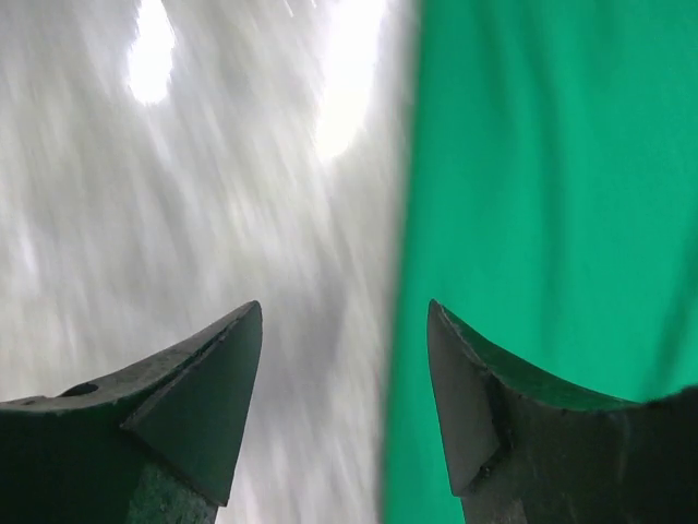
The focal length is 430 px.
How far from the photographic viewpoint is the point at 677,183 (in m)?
0.26

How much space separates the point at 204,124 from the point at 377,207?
3.62 inches

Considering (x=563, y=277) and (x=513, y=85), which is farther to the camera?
(x=563, y=277)

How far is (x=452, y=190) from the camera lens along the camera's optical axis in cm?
22.6

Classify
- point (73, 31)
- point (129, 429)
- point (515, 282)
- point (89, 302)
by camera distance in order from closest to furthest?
1. point (129, 429)
2. point (73, 31)
3. point (89, 302)
4. point (515, 282)

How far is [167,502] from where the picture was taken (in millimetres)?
79

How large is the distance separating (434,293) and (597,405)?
174mm

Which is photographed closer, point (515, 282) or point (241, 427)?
point (241, 427)

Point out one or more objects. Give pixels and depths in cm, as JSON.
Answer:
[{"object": "green cloth", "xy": [545, 197], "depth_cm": 24.0}]

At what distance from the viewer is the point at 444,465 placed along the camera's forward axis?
0.27 meters

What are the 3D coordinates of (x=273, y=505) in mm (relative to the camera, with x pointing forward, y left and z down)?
(251, 50, 145)

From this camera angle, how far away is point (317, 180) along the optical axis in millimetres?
213

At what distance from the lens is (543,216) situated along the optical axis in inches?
9.54

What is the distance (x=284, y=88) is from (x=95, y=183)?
96 mm

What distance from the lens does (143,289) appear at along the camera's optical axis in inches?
8.12

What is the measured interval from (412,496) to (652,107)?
27.1 cm

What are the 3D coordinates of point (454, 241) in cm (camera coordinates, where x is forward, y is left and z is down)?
(23.3, -5.2, -1.0)

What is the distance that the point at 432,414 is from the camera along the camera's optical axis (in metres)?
0.26
